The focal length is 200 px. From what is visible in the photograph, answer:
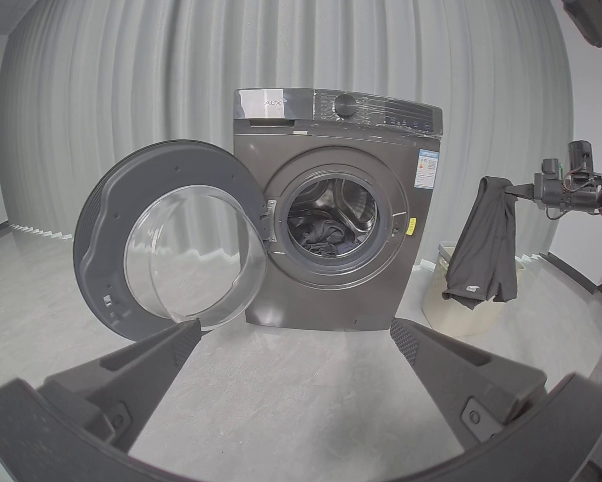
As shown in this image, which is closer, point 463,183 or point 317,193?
point 317,193

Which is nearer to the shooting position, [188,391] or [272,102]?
[272,102]

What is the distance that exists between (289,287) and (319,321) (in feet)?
0.673

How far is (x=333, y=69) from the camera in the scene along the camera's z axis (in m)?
0.790

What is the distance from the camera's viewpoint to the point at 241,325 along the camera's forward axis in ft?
2.652

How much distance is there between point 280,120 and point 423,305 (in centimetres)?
101.7

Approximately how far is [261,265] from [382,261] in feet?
1.337

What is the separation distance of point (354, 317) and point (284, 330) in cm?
28.6

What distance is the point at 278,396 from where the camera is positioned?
0.558m

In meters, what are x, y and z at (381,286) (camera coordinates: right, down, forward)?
(0.284, 0.164, 0.691)

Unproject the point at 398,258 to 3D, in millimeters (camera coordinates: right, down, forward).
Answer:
(324, 62, 641)

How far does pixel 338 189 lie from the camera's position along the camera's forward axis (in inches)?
32.75

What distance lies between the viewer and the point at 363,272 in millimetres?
670

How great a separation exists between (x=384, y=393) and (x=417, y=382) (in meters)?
0.134

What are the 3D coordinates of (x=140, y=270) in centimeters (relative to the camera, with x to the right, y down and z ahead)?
(-27.6, 5.7, 29.1)

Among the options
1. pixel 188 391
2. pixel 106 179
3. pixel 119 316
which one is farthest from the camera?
pixel 188 391

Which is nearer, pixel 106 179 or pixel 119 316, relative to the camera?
pixel 106 179

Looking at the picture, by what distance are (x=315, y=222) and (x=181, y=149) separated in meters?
0.555

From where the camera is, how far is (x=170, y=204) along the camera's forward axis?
314 mm

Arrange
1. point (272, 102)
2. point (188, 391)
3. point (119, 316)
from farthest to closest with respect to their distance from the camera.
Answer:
point (188, 391), point (272, 102), point (119, 316)

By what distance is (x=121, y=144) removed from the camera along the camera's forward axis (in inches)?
35.20

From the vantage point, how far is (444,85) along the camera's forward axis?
2.585ft

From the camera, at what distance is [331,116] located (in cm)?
45.5
